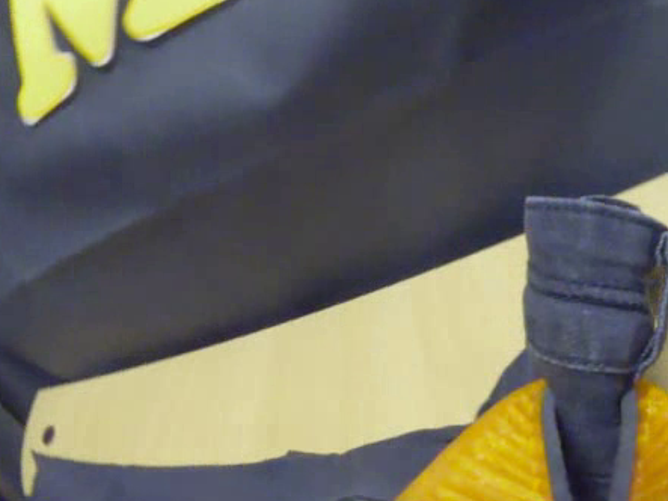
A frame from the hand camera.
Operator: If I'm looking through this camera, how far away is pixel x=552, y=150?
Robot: 44.1 centimeters
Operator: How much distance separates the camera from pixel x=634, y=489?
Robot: 7.4 centimeters
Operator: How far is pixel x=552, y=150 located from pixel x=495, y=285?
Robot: 17.3 centimeters
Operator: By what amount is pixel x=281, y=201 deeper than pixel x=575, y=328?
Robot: 37.5 centimeters
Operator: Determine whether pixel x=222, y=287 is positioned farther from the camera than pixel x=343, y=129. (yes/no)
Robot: yes
